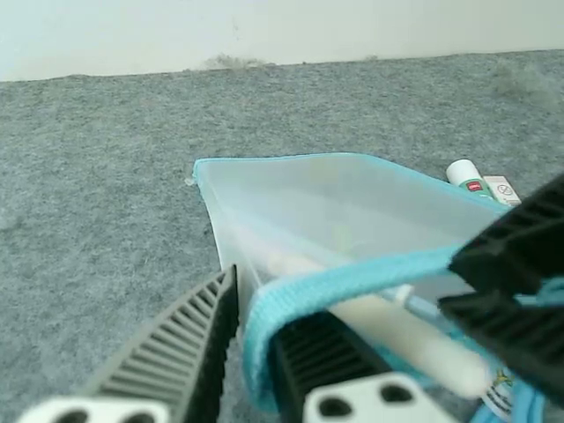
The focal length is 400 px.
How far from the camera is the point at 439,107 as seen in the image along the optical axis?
1.318 feet

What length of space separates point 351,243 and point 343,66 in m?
0.29

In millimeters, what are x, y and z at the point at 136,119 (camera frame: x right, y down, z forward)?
(-134, -87, 370)

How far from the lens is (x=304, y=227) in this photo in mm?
247

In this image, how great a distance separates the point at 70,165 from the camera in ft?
1.05

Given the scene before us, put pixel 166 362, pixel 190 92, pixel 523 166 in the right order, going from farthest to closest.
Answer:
pixel 190 92 > pixel 523 166 > pixel 166 362

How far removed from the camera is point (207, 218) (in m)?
0.29

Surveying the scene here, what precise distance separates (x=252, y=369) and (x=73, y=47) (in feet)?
1.37

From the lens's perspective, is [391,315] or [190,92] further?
[190,92]

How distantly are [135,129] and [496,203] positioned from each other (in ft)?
0.99

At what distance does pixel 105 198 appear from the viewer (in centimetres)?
29.5

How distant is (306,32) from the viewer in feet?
1.45

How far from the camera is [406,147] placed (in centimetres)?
35.5

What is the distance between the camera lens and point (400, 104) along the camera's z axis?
0.41 m

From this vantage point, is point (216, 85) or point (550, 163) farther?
point (216, 85)

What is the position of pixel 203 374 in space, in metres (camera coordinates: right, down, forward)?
(-0.016, 0.034, 0.085)

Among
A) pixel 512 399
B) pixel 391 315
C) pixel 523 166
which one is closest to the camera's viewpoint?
pixel 391 315

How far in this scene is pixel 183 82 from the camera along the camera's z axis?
0.42m

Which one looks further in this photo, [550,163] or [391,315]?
[550,163]

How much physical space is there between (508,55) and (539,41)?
0.05m

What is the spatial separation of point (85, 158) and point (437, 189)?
0.917 feet

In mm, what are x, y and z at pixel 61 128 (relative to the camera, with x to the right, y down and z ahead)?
(-194, -75, 354)

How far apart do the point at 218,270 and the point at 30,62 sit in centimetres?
32.4
